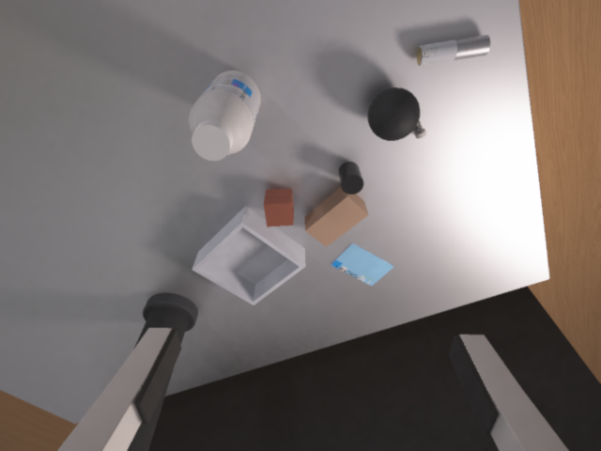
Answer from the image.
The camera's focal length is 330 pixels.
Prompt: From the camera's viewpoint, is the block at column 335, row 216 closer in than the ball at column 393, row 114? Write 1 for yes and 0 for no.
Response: 0

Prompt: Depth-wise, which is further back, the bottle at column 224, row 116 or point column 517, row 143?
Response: point column 517, row 143

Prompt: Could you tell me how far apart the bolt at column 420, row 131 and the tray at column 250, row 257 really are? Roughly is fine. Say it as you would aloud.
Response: twenty-nine centimetres

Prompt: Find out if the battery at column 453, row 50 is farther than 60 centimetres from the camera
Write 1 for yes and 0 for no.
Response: 0

